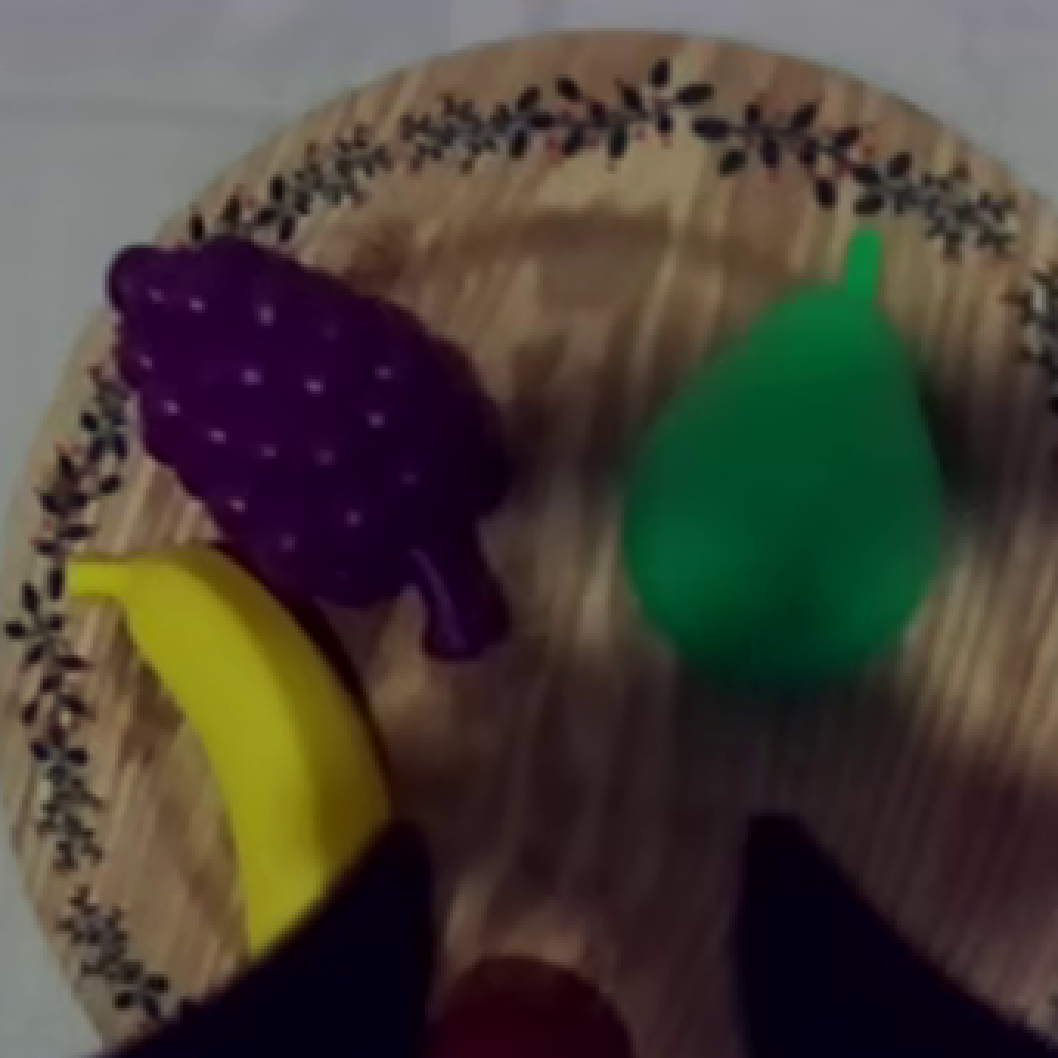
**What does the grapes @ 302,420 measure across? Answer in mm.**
63 mm

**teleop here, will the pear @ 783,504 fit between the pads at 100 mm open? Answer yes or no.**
Yes

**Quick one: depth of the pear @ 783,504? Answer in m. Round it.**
0.21 m

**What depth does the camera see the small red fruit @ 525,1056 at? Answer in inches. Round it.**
9 in

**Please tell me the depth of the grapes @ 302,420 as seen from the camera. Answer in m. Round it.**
0.24 m

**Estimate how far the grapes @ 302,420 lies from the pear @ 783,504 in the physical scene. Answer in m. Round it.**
0.10 m

